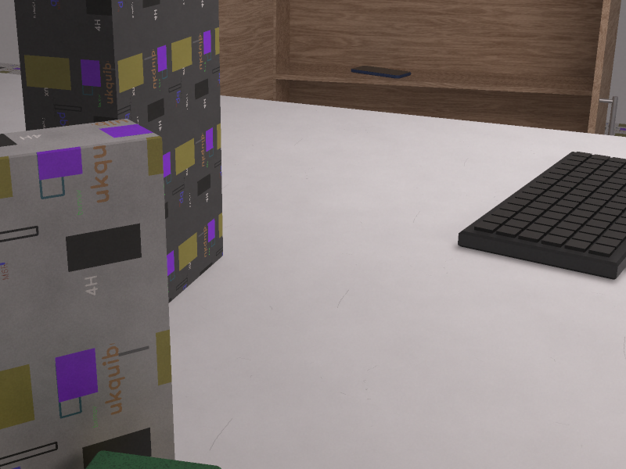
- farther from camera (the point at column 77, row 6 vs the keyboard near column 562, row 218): the keyboard near column 562, row 218
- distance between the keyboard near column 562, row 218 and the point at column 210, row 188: 0.303 m
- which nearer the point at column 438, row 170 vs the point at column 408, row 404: the point at column 408, row 404
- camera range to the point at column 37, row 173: 0.395 m
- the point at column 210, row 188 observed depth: 0.720 m
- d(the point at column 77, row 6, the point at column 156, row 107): 0.087 m
